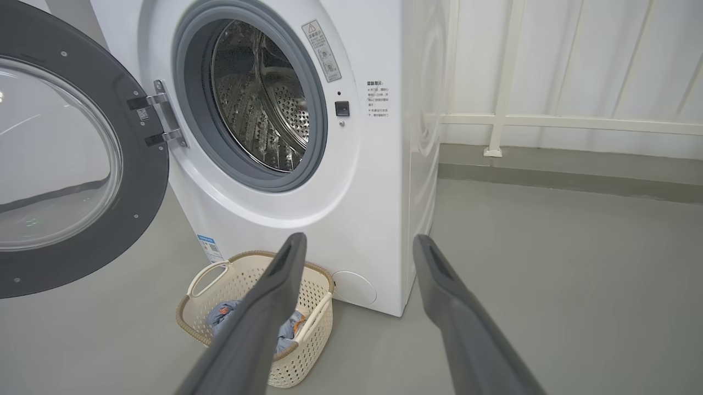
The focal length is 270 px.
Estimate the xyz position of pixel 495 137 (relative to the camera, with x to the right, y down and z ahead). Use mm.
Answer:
(595, -243, 1092)

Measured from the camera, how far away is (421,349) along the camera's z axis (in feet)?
1.72

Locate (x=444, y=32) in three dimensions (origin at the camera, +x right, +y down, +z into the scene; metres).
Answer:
(0.191, -0.330, 0.534)

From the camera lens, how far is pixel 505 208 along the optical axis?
3.006ft

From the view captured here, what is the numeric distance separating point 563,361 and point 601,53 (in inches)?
38.33

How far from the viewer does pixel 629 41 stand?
0.80 m

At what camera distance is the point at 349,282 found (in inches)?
22.39

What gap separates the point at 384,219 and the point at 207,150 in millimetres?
392

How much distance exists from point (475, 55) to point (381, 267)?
0.94m

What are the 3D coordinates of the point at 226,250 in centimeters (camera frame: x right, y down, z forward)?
(-32.0, 14.1, 70.7)

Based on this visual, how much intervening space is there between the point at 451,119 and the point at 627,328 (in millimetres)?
848

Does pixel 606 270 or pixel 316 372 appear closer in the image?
pixel 316 372

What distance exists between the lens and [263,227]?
1.937 feet

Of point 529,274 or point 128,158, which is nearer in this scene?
point 128,158

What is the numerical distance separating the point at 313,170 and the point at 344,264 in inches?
7.92

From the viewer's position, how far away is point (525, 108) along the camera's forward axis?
3.395ft

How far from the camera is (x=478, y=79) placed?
104.5 cm

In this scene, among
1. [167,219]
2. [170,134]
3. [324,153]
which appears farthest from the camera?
[167,219]

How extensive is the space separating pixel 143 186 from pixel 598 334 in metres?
0.94

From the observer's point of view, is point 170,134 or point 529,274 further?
point 529,274

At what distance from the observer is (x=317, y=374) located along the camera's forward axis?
503 mm

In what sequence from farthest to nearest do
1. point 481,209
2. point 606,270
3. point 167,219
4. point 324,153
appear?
point 167,219 > point 481,209 > point 606,270 > point 324,153

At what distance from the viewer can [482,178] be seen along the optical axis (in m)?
1.10
